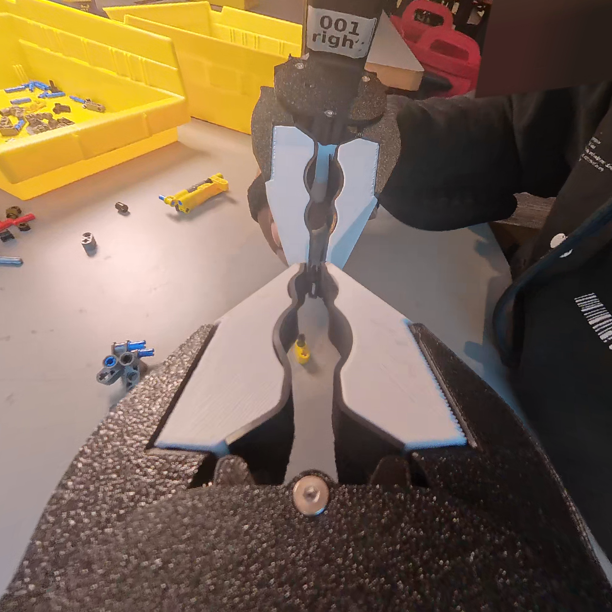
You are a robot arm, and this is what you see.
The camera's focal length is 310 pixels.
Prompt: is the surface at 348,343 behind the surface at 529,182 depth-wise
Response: Nope

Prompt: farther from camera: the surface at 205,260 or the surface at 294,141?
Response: surface at 205,260

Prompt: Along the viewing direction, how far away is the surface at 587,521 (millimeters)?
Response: 162

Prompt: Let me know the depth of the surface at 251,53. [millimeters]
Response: 352

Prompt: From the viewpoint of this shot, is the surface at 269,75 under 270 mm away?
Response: Nope

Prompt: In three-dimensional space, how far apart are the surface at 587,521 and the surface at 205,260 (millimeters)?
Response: 299

